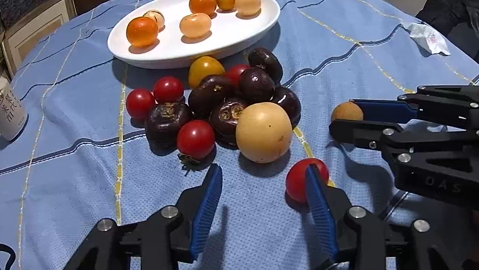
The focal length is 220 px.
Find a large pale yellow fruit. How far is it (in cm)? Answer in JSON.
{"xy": [264, 132], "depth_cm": 14.4}
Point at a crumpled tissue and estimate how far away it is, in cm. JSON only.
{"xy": [427, 40], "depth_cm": 27.9}
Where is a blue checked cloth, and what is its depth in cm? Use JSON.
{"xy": [339, 50], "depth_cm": 27.4}
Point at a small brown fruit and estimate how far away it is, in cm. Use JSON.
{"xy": [346, 112], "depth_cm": 16.1}
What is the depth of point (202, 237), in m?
0.073
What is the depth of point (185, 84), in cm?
23.4
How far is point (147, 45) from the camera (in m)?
0.273
